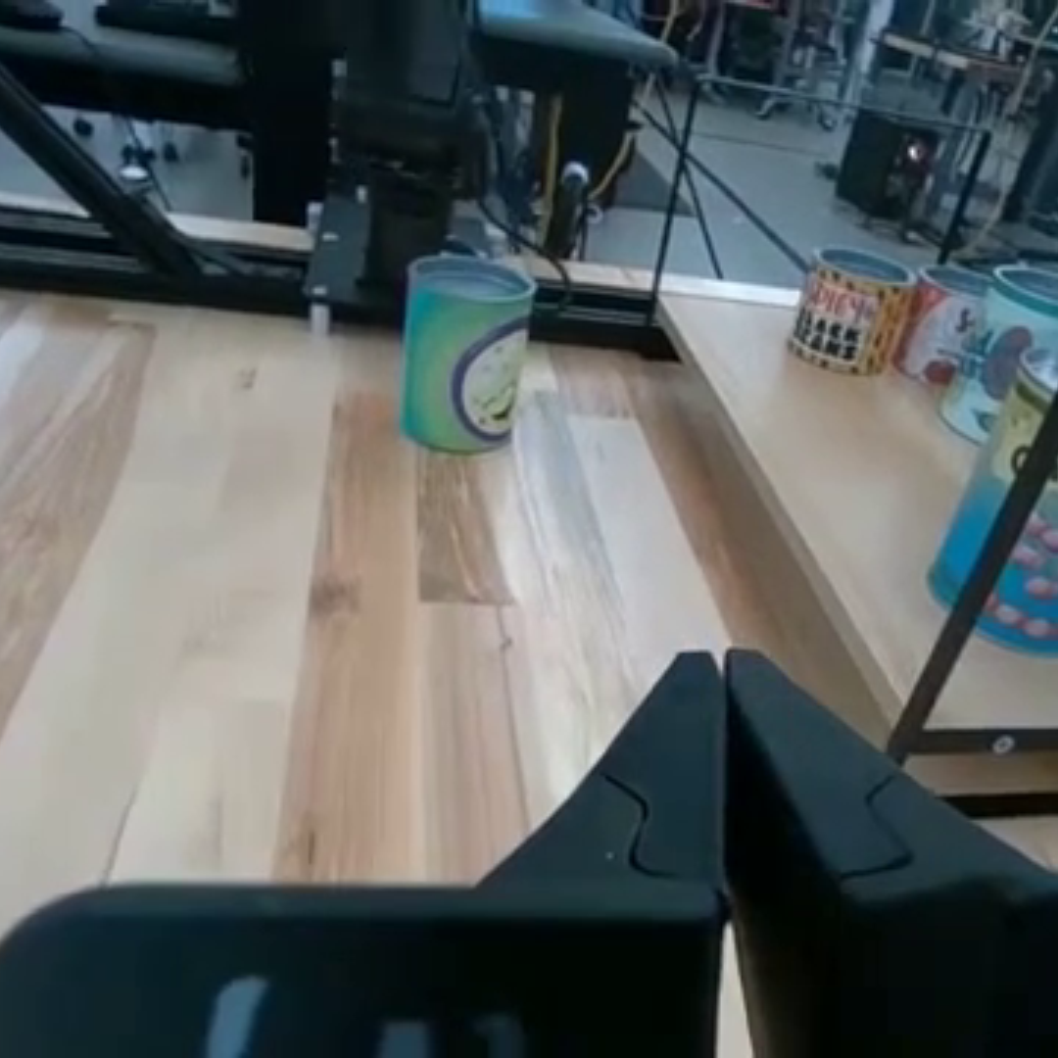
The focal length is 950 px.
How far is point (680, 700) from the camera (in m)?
0.088
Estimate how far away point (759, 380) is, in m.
0.549
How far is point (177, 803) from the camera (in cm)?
29.3
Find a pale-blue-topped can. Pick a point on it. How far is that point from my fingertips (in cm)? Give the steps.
Where the fingertips would meet: pixel (714, 695), depth ≈ 10.9 cm
Pale-blue-topped can: pixel (471, 295), depth ≈ 48.3 cm
Forward = object depth − fingertip depth = 48.3 − 10.9 = 37.4 cm
Right of the fingertips ≈ -8.8 cm
Down from the fingertips ≈ -14.1 cm
Distance = √(forward² + right² + down²) = √(37.4² + (-8.8)² + (-14.1)²) = 40.9 cm
